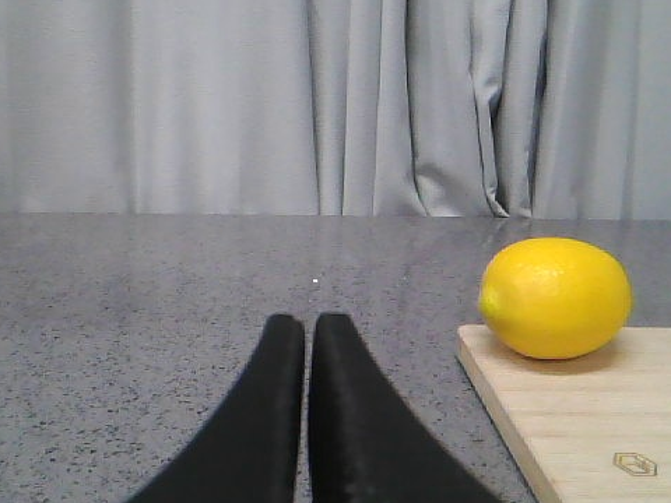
| width of the lemon | 0.08 m |
| range to the lemon | 0.35 m |
